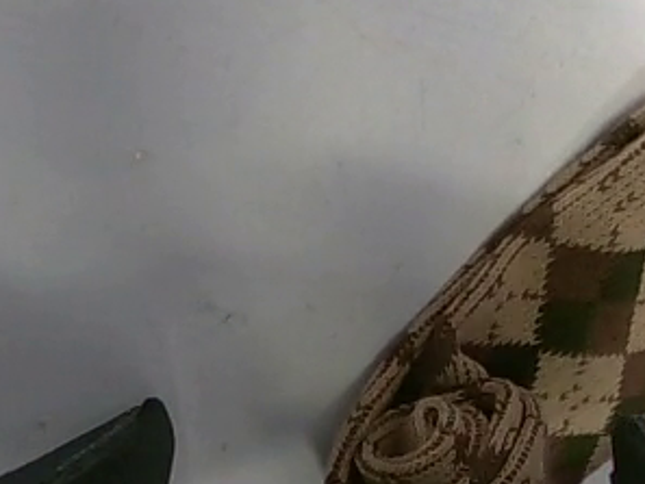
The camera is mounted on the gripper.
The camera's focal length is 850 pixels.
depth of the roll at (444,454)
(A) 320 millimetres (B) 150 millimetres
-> B
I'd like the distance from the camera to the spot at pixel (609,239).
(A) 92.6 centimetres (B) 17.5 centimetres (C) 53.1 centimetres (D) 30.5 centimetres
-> B
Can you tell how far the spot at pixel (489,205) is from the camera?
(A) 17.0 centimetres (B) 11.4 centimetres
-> A
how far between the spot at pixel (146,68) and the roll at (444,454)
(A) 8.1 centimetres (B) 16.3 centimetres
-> A
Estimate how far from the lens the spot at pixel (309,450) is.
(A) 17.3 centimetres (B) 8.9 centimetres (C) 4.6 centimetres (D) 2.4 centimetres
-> A
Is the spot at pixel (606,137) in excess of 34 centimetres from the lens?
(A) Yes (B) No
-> B
